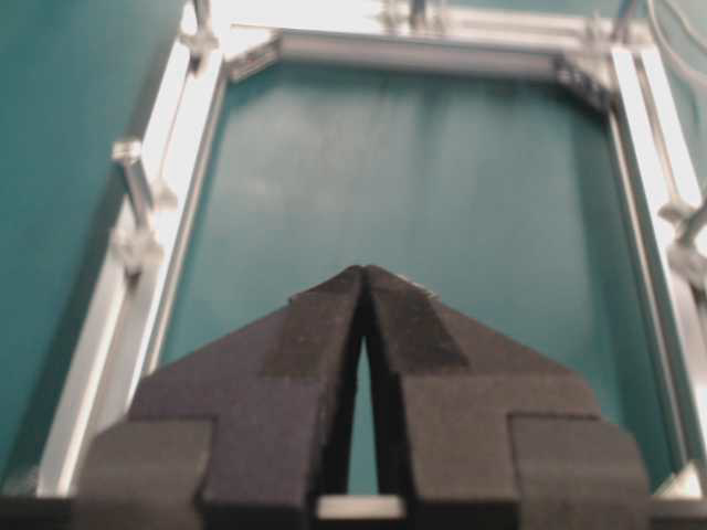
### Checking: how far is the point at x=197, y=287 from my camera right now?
approximately 14.2 inches

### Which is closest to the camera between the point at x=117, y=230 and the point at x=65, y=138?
the point at x=117, y=230

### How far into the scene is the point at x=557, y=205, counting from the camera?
approximately 16.0 inches

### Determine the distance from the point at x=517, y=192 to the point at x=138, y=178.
approximately 8.5 inches

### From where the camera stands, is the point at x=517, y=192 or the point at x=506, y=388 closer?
the point at x=506, y=388

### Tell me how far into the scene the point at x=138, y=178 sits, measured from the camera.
approximately 12.3 inches

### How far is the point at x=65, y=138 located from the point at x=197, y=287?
approximately 5.5 inches

